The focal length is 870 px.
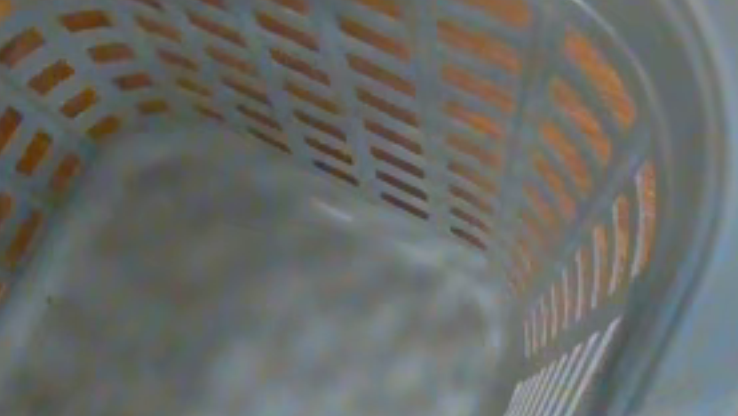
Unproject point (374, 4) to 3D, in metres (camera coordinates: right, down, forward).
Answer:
(0.002, -0.061, 0.267)

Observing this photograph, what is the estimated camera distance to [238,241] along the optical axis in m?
0.42

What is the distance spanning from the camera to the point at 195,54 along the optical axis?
0.36m

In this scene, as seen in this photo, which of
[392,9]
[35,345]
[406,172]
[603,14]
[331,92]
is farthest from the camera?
[35,345]

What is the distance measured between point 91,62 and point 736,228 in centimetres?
31.7

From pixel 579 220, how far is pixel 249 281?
0.699ft

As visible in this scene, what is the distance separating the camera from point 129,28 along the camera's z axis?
363 millimetres

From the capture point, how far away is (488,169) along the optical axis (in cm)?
30.3

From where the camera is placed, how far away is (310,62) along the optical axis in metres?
0.30

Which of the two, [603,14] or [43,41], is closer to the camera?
[603,14]

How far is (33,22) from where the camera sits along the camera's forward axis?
13.87 inches

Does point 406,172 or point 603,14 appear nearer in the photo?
point 603,14

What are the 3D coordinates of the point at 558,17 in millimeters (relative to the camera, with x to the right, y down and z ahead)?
(40, -40, 182)

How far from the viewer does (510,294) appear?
0.39 meters

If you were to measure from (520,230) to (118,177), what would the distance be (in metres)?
0.21

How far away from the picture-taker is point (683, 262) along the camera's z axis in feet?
0.45

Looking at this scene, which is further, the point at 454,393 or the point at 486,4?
the point at 454,393

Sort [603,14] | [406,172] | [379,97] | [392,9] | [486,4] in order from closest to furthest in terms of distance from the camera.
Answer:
[603,14], [486,4], [392,9], [379,97], [406,172]

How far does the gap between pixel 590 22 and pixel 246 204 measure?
10.87 inches

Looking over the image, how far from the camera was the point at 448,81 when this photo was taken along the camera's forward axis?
0.26 metres

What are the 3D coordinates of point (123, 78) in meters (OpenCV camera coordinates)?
(-0.114, -0.060, 0.422)

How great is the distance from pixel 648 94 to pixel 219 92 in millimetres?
254

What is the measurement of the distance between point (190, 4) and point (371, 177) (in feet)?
0.36
